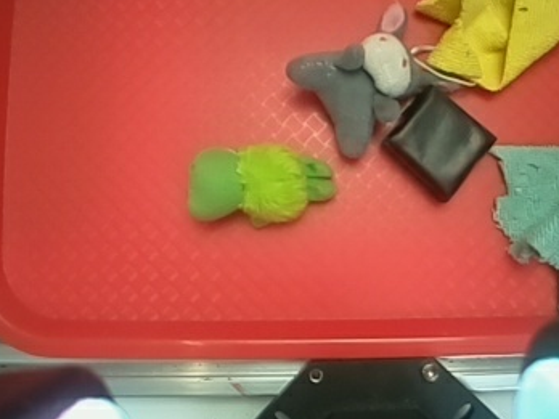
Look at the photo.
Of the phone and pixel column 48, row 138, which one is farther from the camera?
No phone in view
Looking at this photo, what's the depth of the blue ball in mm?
Not visible
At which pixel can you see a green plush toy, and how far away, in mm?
column 256, row 185, 276 mm
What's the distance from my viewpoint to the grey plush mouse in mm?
272 mm
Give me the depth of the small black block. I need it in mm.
273 mm
